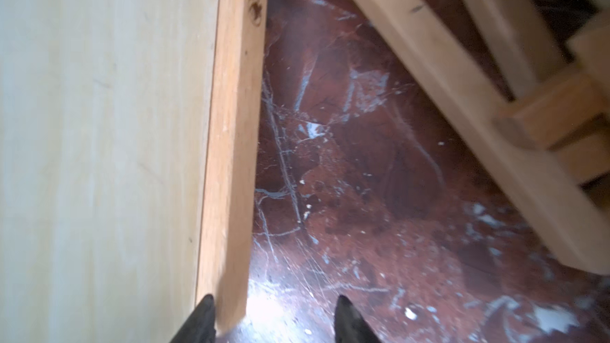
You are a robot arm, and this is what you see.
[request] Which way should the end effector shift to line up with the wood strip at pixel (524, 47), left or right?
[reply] right
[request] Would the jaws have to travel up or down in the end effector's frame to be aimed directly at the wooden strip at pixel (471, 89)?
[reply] up
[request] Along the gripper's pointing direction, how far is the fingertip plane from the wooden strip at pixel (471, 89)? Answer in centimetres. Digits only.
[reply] 6.0
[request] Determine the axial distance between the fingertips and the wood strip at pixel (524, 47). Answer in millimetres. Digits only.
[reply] 83
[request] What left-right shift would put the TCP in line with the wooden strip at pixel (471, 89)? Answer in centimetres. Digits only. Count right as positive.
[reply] 9.8
